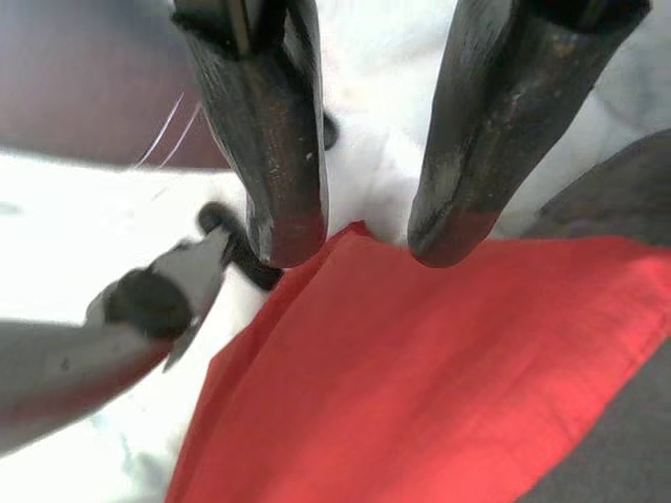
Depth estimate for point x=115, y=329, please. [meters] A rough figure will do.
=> About 0.33 m
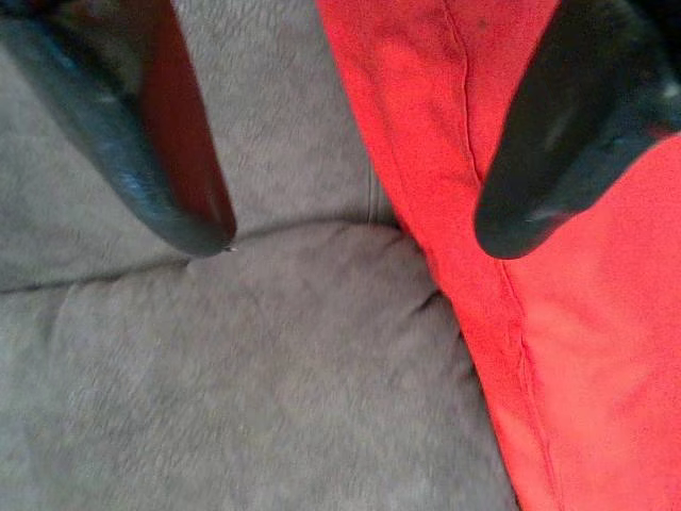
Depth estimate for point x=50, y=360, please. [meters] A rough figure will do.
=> About 0.24 m
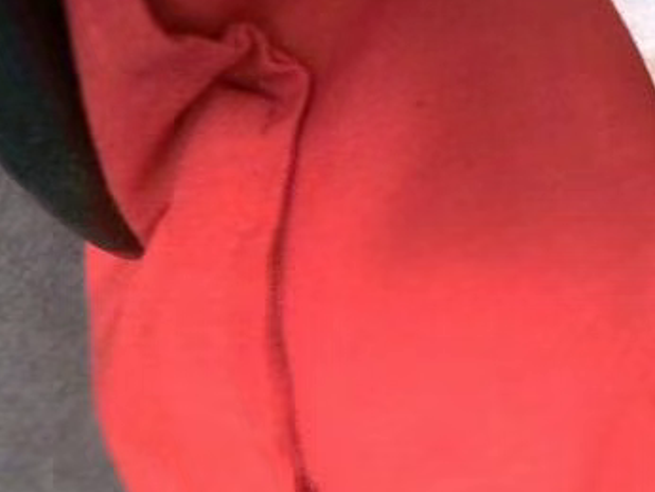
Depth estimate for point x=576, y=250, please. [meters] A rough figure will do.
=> About 0.08 m
